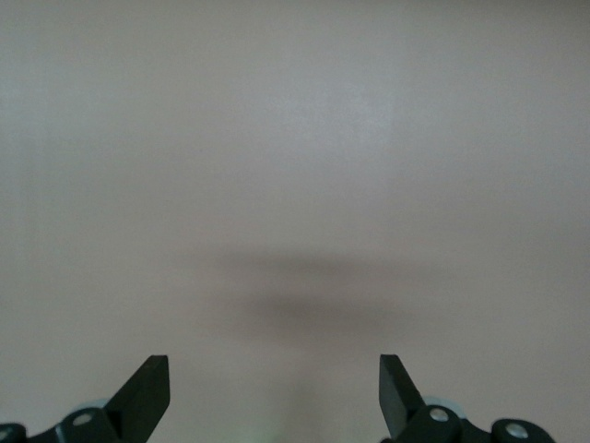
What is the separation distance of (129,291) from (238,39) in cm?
48.6

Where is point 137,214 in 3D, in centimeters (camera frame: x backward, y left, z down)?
(-64.2, 28.8, -2.0)

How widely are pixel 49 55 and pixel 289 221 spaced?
507 mm

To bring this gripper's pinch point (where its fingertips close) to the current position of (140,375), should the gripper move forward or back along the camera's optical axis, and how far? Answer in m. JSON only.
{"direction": "back", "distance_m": 0.031}

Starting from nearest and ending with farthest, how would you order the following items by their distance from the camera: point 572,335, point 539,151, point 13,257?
point 539,151
point 572,335
point 13,257

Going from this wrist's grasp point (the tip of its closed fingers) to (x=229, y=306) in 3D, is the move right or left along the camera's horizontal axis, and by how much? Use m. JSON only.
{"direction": "left", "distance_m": 0.115}

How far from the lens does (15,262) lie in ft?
2.242

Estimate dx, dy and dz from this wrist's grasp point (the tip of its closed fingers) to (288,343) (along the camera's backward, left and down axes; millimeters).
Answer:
(-484, 7, 152)

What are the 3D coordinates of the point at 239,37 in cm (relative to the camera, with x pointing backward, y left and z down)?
(-57.5, 9.5, -30.5)

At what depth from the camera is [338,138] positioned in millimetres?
583

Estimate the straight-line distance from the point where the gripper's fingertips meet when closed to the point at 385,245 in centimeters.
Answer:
46.6

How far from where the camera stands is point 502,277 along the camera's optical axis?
58.8 cm

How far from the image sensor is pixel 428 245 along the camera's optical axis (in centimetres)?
59.4

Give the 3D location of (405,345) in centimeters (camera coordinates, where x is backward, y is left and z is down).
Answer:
(-62.4, -18.8, 21.0)

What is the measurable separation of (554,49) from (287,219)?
0.481 m

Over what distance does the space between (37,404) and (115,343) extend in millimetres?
233

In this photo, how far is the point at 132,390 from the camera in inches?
4.81

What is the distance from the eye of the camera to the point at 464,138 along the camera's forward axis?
1.844 feet

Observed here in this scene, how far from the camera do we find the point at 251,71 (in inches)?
22.90

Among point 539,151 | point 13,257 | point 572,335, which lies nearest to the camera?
point 539,151

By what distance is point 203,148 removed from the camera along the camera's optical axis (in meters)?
0.610

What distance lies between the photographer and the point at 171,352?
0.676 m

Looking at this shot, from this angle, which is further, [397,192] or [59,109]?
[59,109]

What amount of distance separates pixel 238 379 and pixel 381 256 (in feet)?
1.159

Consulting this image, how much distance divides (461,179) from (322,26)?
0.329 metres

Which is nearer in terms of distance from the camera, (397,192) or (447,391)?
(397,192)

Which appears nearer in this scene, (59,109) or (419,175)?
(419,175)
